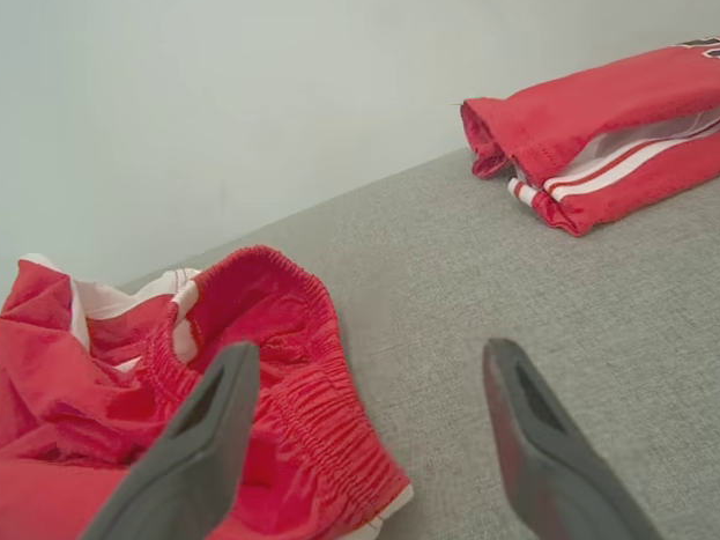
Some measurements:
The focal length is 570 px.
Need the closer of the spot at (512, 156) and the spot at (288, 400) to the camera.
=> the spot at (288, 400)
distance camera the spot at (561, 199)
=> roughly 28.2 cm
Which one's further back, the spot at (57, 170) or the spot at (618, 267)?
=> the spot at (57, 170)
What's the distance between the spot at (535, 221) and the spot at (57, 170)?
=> roughly 52.4 cm
